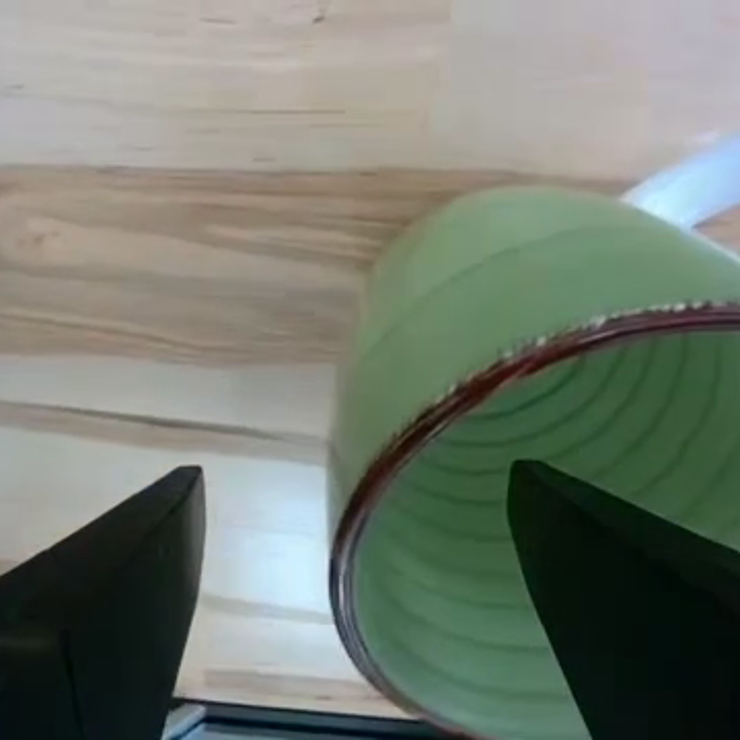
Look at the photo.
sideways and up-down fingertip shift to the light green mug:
Right by 2.7 cm, then up by 3.0 cm.
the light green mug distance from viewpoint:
8.5 cm.
